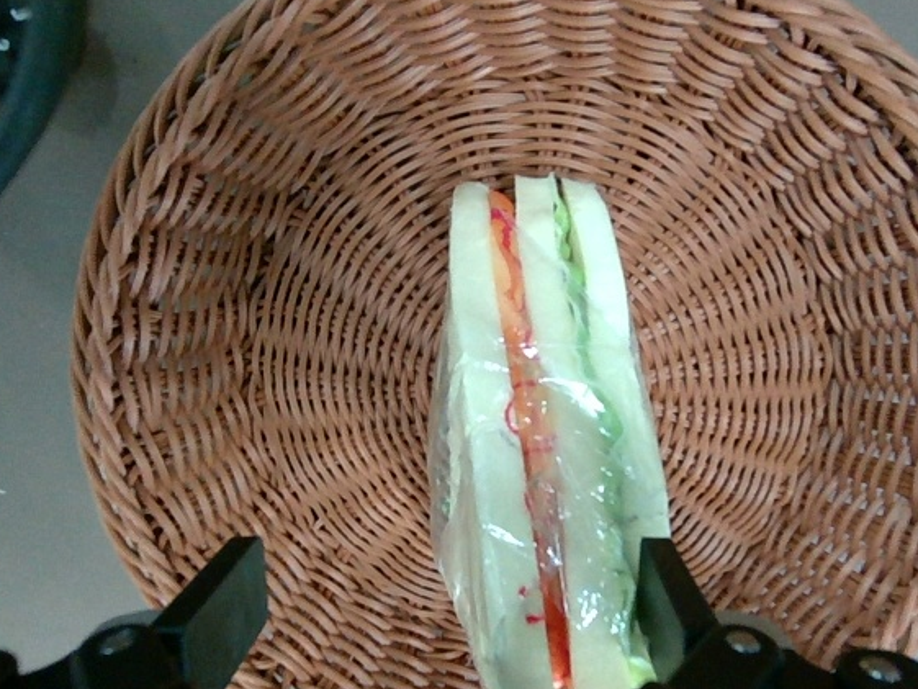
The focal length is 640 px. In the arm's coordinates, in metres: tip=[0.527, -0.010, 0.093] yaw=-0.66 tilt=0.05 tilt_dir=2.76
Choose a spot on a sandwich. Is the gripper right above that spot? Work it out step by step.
Sandwich: pixel (540, 485)
Spot straight below the gripper: (456, 547)
Error right in the image: about 0.021 m
Error up in the image: about 0.022 m
Image right, in the arm's axes = (cos(yaw), sin(yaw)) = (cos(-0.66), sin(-0.66)) = (0.790, -0.613)
Image up, in the arm's axes = (-sin(yaw), cos(yaw)) = (0.613, 0.790)
Move = error right * image right + error up * image up = 0.021 * (0.790, -0.613) + 0.022 * (0.613, 0.790) = (0.030, 0.005) m
New position = tip + move = (0.527, -0.010) + (0.030, 0.005) = (0.557, -0.005) m
Length of the move = sqrt(0.030^2 + 0.005^2) = 0.030 m
Lined up (within 0.02 m)? 0.030 >= 0.02, so no
